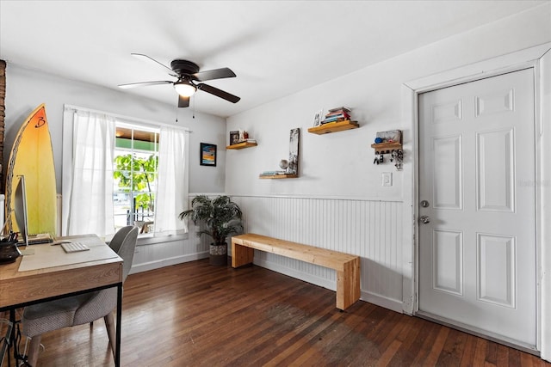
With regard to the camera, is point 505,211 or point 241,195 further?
point 241,195

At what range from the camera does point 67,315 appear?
1483 millimetres

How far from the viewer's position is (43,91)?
2.93m

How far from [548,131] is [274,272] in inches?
125

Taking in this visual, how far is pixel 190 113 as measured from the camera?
4.23 m

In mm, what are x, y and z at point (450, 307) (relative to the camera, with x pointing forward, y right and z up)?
(2252, 1584, -1121)

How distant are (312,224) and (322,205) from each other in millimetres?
302

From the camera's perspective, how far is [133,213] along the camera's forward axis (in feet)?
12.4

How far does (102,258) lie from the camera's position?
5.31ft

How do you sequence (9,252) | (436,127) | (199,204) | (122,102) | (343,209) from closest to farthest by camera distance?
1. (9,252)
2. (436,127)
3. (343,209)
4. (122,102)
5. (199,204)

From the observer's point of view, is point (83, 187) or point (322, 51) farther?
point (83, 187)

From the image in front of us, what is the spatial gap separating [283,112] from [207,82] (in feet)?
3.72

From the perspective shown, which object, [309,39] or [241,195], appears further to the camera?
[241,195]

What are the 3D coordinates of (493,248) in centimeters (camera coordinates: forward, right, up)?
(206, 181, -54)

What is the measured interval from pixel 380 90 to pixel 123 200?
12.3ft

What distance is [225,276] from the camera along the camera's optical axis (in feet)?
11.2

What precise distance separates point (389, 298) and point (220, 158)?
11.3 feet

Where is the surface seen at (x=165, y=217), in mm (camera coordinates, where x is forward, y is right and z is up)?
(3863, -1702, -534)

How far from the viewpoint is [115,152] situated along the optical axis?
3600mm

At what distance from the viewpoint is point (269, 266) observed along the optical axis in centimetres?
376

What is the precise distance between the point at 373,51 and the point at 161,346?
319cm

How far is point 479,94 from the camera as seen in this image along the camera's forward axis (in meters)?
2.14

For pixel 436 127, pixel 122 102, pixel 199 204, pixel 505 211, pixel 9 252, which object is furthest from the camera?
pixel 199 204
